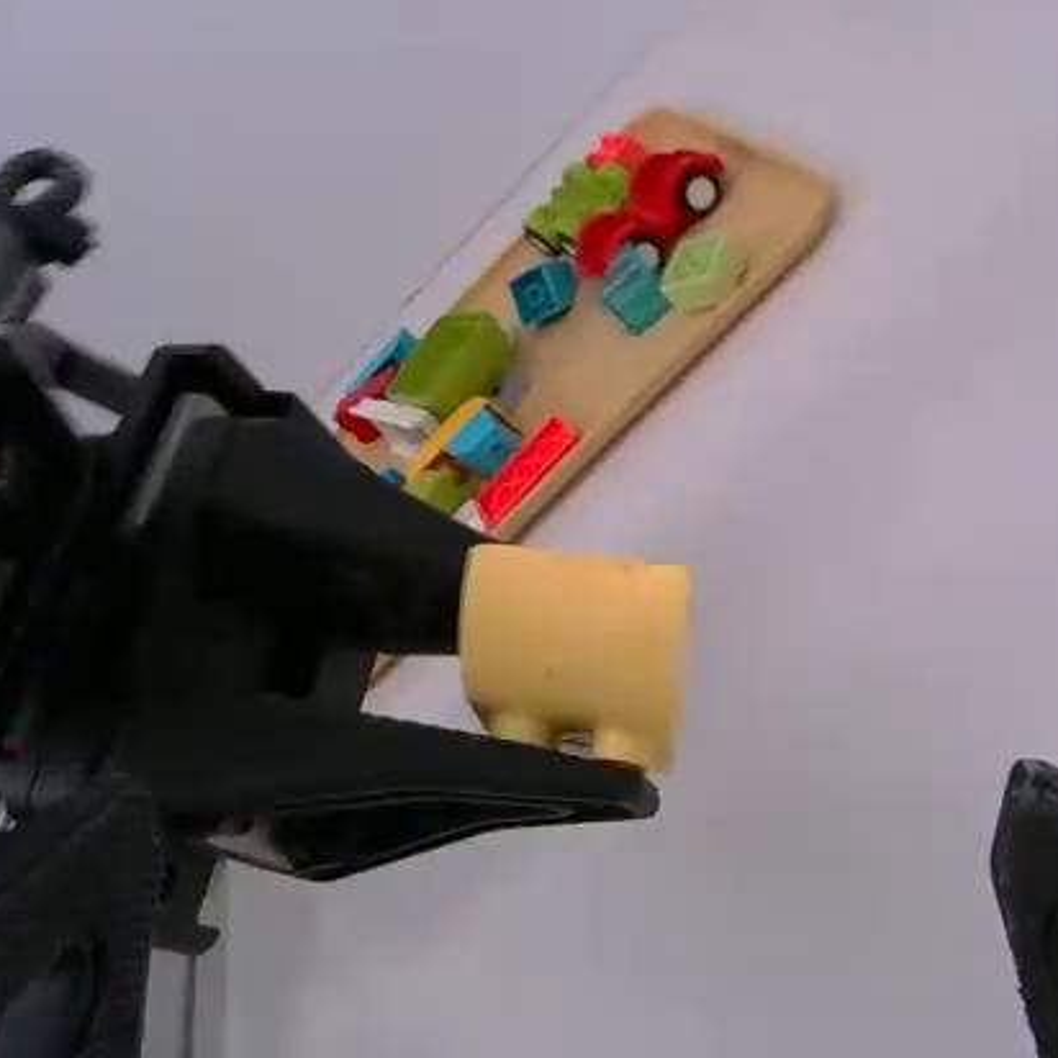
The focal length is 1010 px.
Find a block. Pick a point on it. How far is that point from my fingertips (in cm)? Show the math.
Where the fingertips would meet: pixel (572, 823), depth ≈ 9.5 cm
Block: pixel (707, 263), depth ≈ 49.1 cm
Ahead = object depth − fingertip depth = 49.1 − 9.5 = 39.6 cm
Right of the fingertips ≈ 6.8 cm
Down from the fingertips ≈ -12.8 cm
Straight-line distance = √(ahead² + right² + down²) = √(39.6² + 6.8² + (-12.8)²) = 42.2 cm
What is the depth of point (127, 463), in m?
0.176
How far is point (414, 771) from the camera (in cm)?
14.9
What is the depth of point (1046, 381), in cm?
34.2
